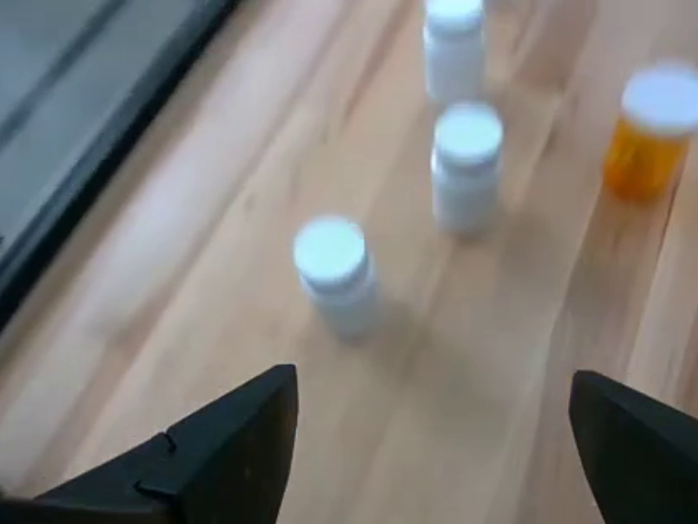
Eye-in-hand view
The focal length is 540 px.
As the camera sees it, are both 'the gripper isn't right of the pill bottle at (668, 98)' and 'the pill bottle at (668, 98) isn't left of the gripper' true? Answer: yes
Scanning the photo from right to left, which object comes up first: the pill bottle at (668, 98) or the white bottle at (469, 132)? Answer: the pill bottle
To centre the white bottle at (469, 132) in a zoomed-in view, which direction should the image itself be dragged, left or right? Answer: left
